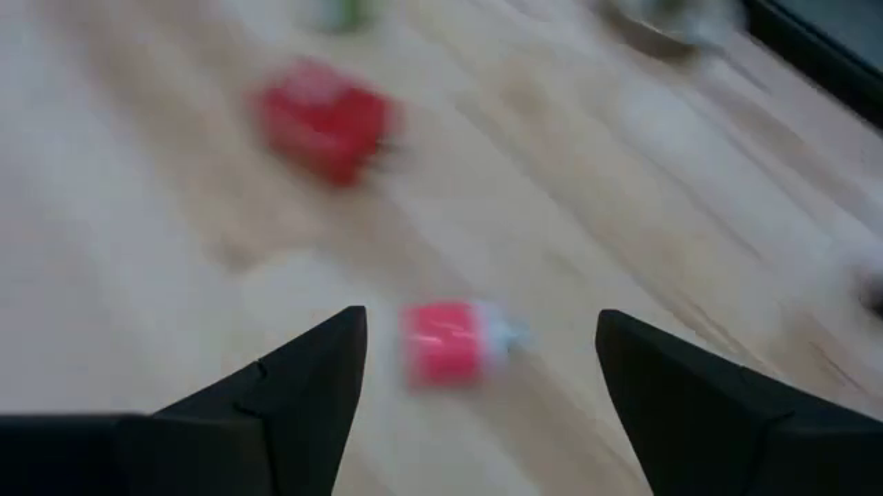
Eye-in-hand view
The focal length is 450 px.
the red block horizontal side vs hand: Left.
the red block forward distance from tips along the approach axis: 0.127 m.
Aim at the red block image vertical direction: Up.
